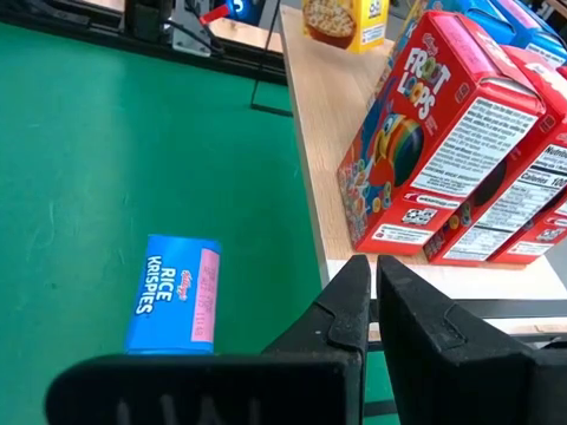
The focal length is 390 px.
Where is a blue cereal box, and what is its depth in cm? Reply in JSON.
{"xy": [171, 329], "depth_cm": 18.6}
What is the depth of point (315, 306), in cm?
7.5
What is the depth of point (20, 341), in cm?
26.1
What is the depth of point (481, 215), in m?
0.218
